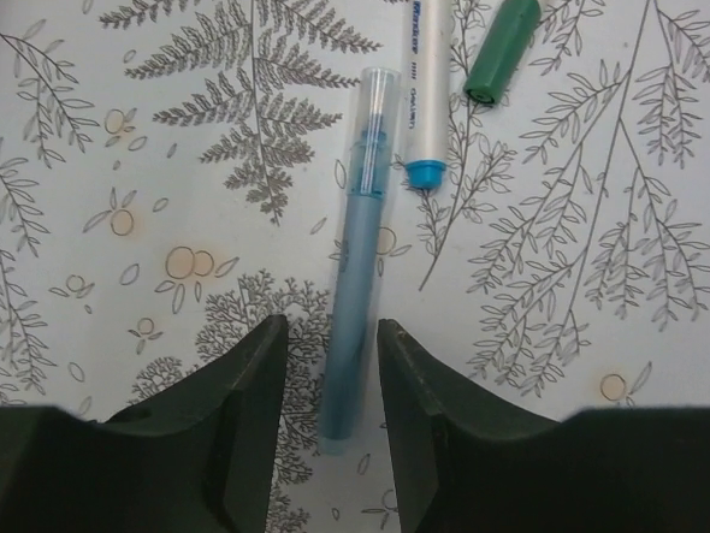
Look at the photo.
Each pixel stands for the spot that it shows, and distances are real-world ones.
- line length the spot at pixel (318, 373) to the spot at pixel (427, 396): 0.075 m.
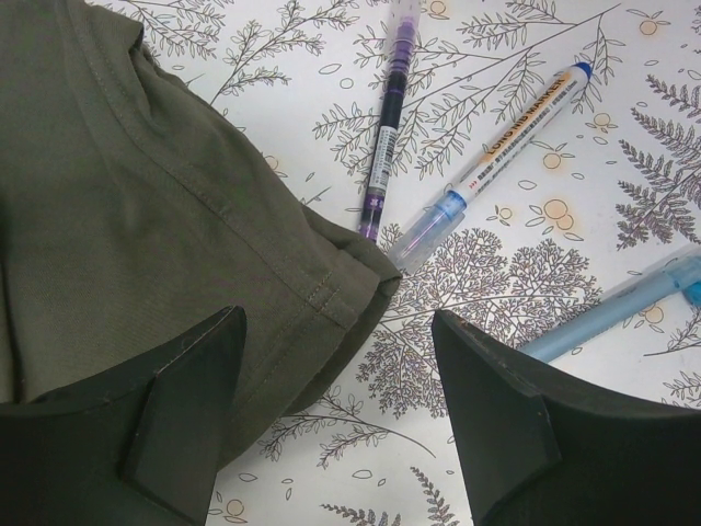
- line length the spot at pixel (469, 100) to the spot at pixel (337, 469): 0.186 m.
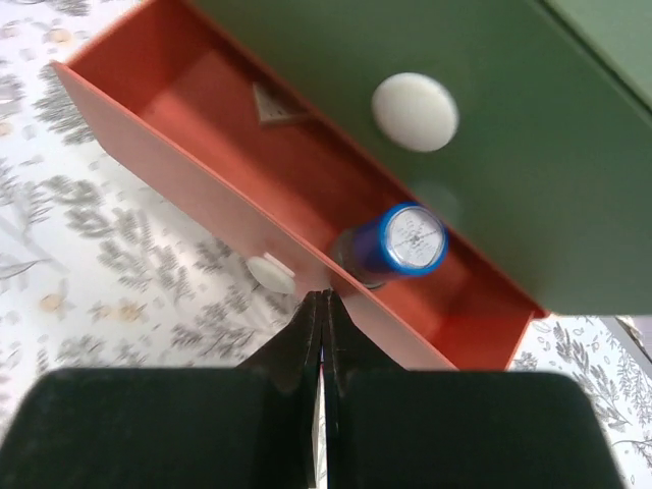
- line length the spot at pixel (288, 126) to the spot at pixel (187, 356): 0.149 m.
